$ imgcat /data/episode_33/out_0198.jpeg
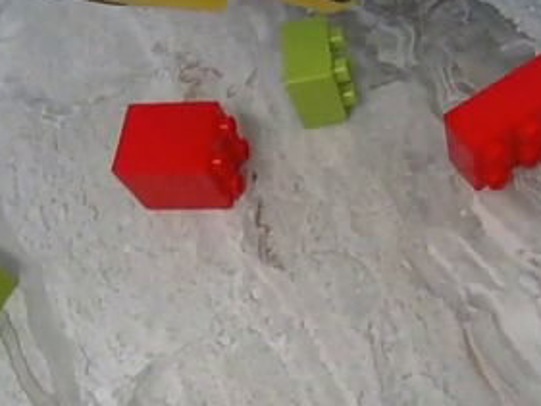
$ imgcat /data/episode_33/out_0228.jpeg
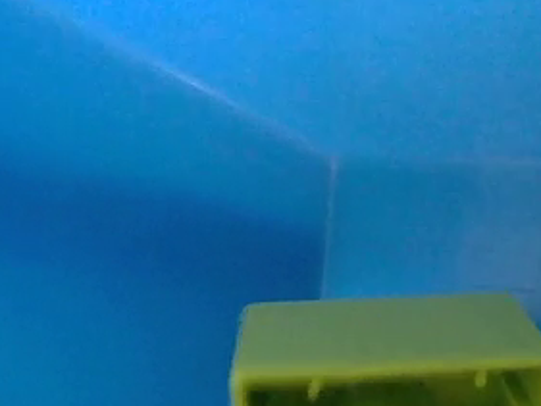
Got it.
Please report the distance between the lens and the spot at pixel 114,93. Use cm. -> Approx. 10.7 cm
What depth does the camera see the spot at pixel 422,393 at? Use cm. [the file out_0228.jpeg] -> Approx. 8.1 cm
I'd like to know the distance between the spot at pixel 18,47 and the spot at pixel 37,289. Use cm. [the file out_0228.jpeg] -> Approx. 2.9 cm
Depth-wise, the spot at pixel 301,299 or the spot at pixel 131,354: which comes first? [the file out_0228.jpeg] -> The spot at pixel 131,354
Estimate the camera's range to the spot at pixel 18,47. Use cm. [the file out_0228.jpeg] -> Approx. 9.4 cm
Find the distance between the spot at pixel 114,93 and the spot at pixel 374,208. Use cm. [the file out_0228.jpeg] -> Approx. 6.4 cm
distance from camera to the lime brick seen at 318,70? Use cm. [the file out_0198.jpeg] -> Approx. 29.5 cm
